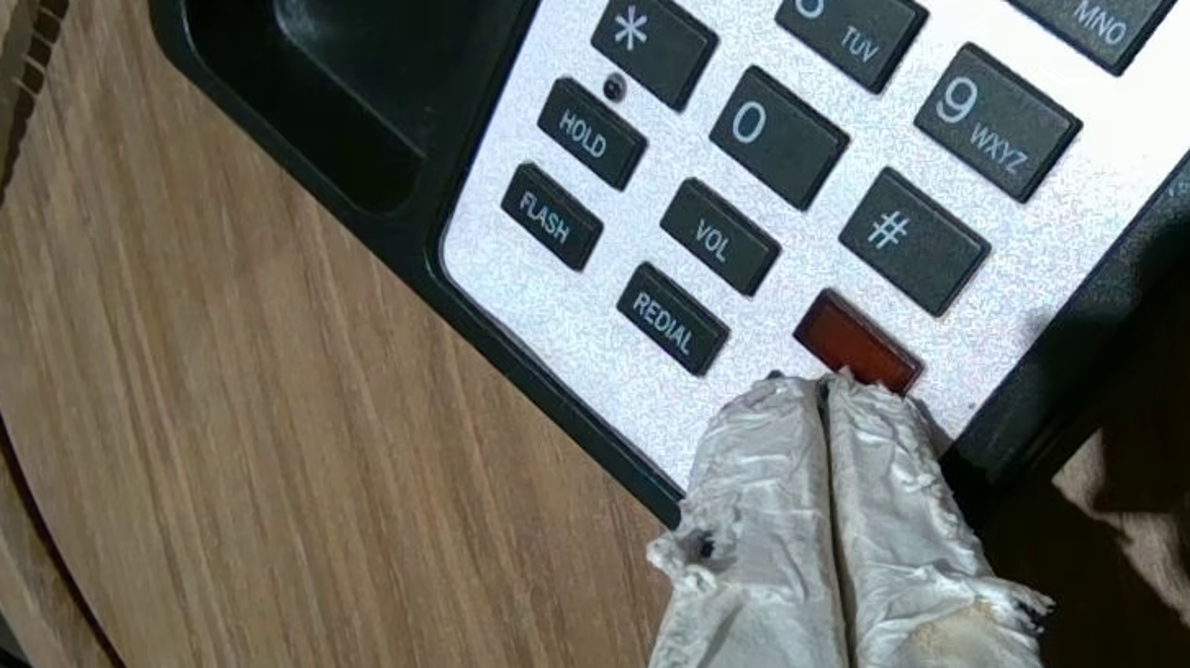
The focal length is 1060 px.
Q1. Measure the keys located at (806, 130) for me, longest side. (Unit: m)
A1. 0.014 m.

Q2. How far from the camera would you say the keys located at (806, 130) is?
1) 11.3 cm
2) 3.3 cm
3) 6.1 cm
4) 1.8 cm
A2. 1)

